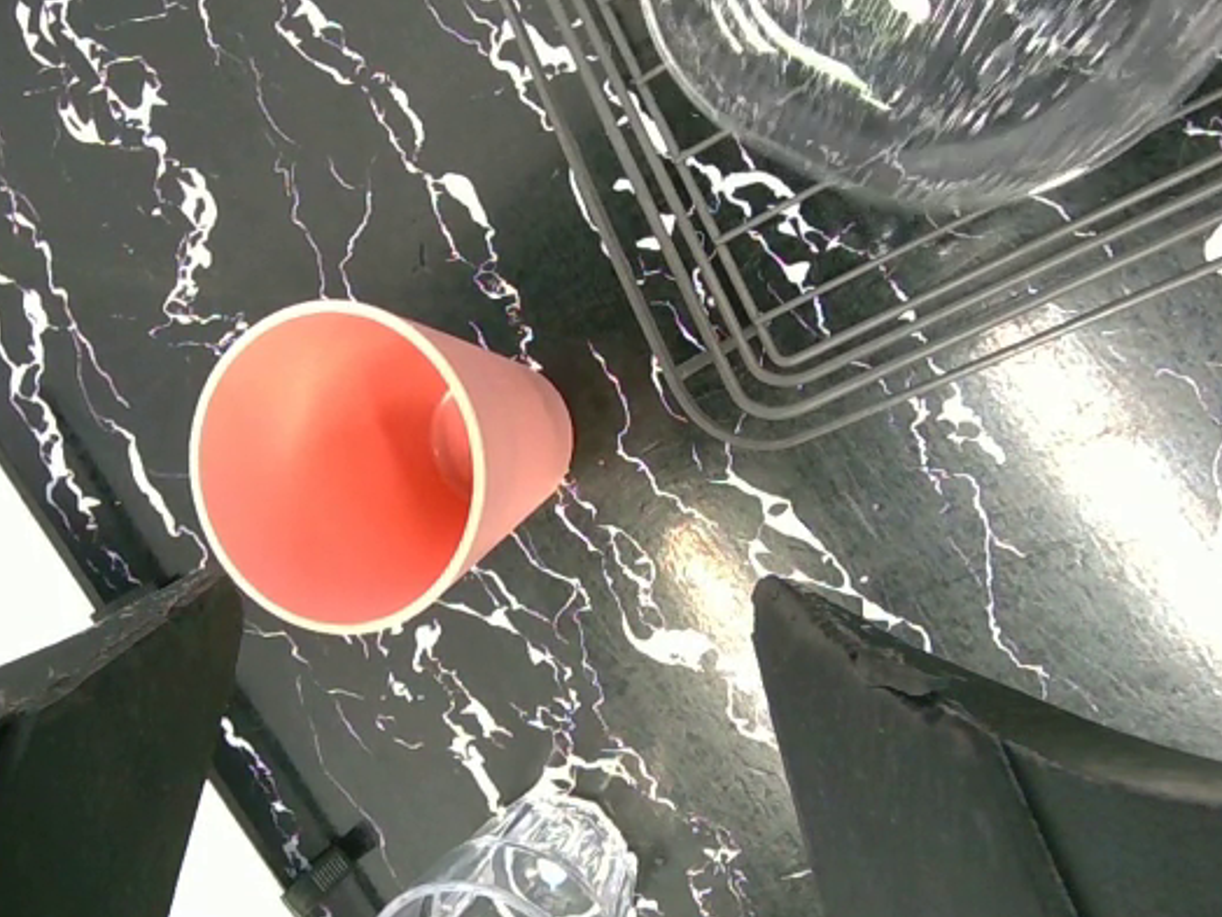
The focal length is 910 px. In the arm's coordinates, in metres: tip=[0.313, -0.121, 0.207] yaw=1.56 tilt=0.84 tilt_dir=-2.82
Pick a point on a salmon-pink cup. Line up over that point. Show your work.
Salmon-pink cup: at (369, 449)
Going straight down, the gripper lands at: (685, 488)
Gap right in the picture: about -0.107 m
Gap up in the picture: about 0.013 m
Picture right, in the arm's axes = (cos(yaw), sin(yaw)) = (cos(1.56), sin(1.56)) = (0.011, 1.000)
Picture up, in the arm's axes = (-sin(yaw), cos(yaw)) = (-1.000, 0.011)
Move = gap right * picture right + gap up * picture up = -0.107 * (0.011, 1.000) + 0.013 * (-1.000, 0.011) = (-0.014, -0.107) m
New position = tip + move = (0.313, -0.121) + (-0.014, -0.107) = (0.299, -0.228) m
Length of the move = sqrt((-0.014)^2 + (-0.107)^2) = 0.108 m
Already lined up (within 0.02 m)? 0.108 >= 0.02, so no
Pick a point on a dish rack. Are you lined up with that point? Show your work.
Dish rack: at (798, 309)
Going straight down, the gripper lands at: (685, 488)
Gap right in the picture: about 0.037 m
Gap up in the picture: about 0.063 m
Picture right, in the arm's axes = (cos(yaw), sin(yaw)) = (cos(1.56), sin(1.56)) = (0.011, 1.000)
Picture up, in the arm's axes = (-sin(yaw), cos(yaw)) = (-1.000, 0.011)
Move = gap right * picture right + gap up * picture up = 0.037 * (0.011, 1.000) + 0.063 * (-1.000, 0.011) = (-0.063, 0.038) m
New position = tip + move = (0.313, -0.121) + (-0.063, 0.038) = (0.250, -0.083) m
Length of the move = sqrt((-0.063)^2 + 0.038^2) = 0.074 m
Lined up (within 0.02 m)? 0.074 >= 0.02, so no
